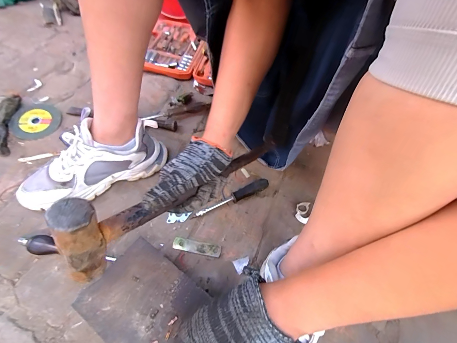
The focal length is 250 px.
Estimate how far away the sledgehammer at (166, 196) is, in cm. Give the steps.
Opposite edges: (70, 272), (268, 141)
True span across the line of sight ≈ 34.2 cm
Span in pixels = √((268 − 70)² + (272 − 141)²) = 237 px
Depth = focal length × true span / span in pixels = 250 × 34.2 / 237 = 36.1 cm
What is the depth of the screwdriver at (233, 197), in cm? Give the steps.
Opposite edges: (194, 216), (268, 181)
True span across the line of sight ≈ 16.3 cm
Span in pixels = √((268 − 194)² + (216 − 181)²) = 82 px
Depth = focal length × true span / span in pixels = 250 × 16.3 / 82 = 49.7 cm
